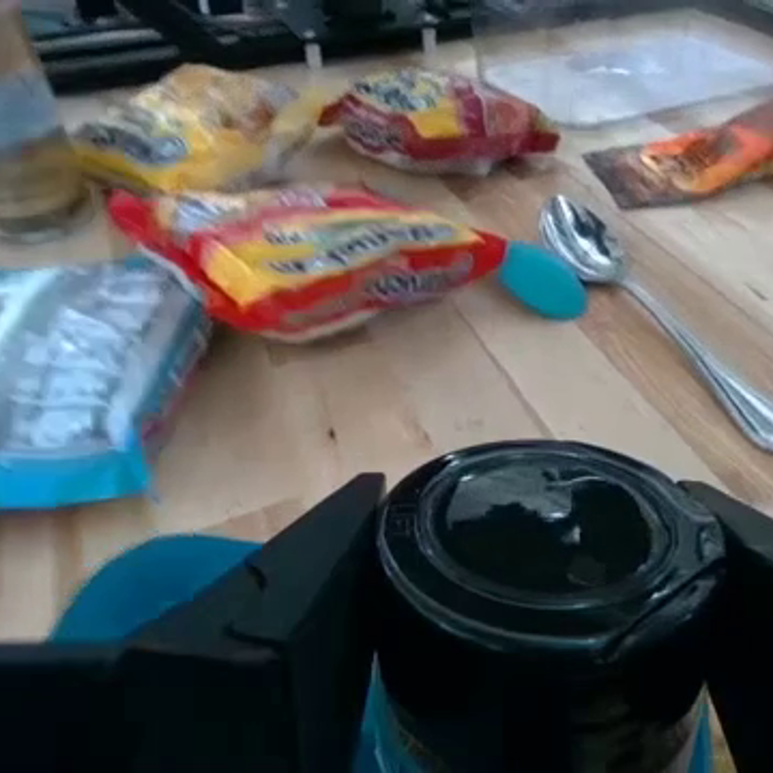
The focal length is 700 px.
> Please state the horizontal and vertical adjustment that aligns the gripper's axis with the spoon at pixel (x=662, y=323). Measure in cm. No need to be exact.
right: 8 centimeters / down: 3 centimeters
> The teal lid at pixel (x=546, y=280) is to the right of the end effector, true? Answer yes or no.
yes
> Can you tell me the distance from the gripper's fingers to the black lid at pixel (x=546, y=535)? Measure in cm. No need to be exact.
2 centimeters
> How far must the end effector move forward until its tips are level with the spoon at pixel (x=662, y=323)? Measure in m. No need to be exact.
0.22 meters
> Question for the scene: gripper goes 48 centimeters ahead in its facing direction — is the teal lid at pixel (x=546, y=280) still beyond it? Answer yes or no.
no
